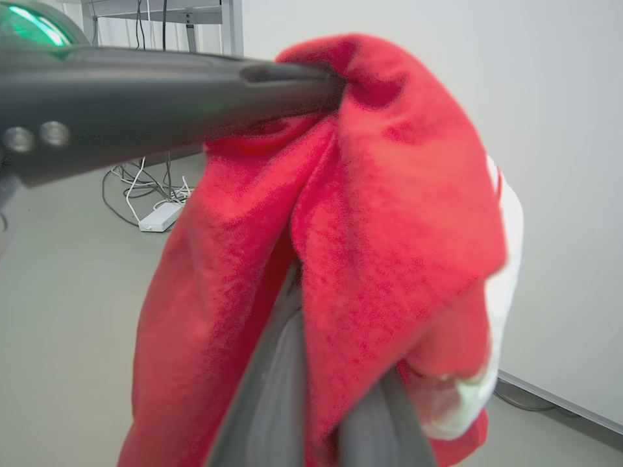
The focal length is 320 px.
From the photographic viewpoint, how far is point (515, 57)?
40.7 centimetres

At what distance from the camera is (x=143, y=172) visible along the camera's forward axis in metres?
1.643

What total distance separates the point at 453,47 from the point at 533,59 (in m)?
0.110

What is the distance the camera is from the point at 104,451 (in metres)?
0.525

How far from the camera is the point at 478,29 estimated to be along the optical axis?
421 mm

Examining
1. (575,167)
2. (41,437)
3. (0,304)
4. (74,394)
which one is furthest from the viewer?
(0,304)

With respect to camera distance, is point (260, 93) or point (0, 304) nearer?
point (260, 93)

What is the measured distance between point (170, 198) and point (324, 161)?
1412 millimetres

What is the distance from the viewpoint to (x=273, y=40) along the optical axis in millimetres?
625

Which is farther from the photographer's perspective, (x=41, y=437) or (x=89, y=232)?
(x=89, y=232)

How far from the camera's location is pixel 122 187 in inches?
58.77

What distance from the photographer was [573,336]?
492 millimetres

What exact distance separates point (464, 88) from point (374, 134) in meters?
0.475

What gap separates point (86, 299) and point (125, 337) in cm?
20.9

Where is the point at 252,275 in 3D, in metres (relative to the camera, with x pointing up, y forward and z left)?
(-0.011, 0.086, 0.016)

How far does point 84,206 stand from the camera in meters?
1.310

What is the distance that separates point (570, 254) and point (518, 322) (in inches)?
6.13

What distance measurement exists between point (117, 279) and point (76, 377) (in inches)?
12.99

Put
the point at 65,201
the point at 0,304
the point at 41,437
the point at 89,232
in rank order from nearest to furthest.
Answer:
the point at 41,437
the point at 0,304
the point at 89,232
the point at 65,201

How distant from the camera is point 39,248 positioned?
1.040 metres

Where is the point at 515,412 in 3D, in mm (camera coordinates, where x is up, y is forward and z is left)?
(-359, 605, -408)

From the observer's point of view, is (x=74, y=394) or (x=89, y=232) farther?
(x=89, y=232)

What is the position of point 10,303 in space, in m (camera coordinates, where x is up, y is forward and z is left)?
(-0.183, 0.820, 0.783)
